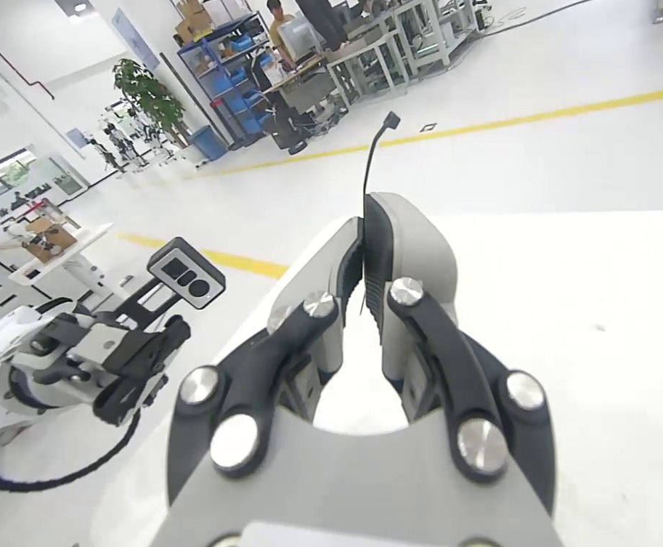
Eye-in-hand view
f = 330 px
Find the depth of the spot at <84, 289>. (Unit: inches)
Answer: 125.9 in
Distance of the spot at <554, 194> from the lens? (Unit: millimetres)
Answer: 1309 mm
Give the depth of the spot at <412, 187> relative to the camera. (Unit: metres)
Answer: 1.943 m
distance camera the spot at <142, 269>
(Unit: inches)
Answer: 129.3 in
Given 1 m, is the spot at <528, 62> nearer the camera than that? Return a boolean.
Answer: False
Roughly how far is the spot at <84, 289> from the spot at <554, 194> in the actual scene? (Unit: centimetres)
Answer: 371.9 cm
